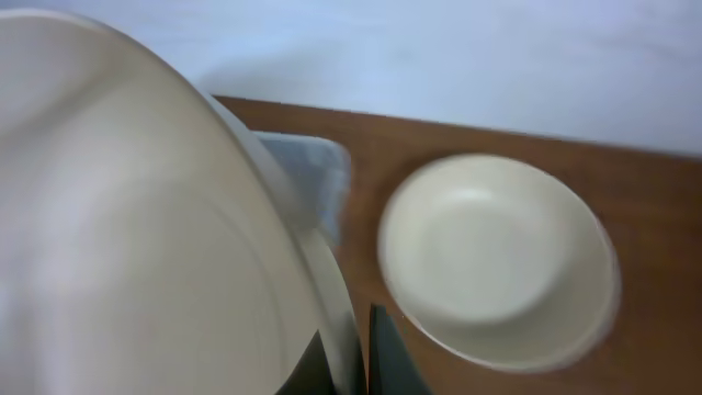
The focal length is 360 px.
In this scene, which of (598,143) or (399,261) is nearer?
(399,261)

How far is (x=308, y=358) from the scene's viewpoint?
2.70 inches

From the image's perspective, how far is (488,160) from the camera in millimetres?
384

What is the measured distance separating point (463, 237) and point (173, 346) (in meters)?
0.310

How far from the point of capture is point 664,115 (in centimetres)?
37.0

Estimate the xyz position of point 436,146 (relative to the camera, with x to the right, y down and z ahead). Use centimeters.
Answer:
(11.0, -6.2, 44.4)

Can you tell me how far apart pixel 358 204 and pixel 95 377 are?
11.72 inches

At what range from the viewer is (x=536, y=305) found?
13.36 inches

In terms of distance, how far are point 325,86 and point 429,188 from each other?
192mm

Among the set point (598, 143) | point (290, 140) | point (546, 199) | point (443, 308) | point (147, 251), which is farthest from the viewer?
point (598, 143)

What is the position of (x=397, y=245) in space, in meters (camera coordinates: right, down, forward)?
(0.051, 0.051, 0.368)

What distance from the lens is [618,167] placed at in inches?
15.97

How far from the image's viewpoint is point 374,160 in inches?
17.40

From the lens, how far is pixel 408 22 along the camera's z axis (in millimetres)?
355

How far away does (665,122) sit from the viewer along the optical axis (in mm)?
377

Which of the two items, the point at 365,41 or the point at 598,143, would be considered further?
the point at 598,143

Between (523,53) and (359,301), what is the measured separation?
0.971ft
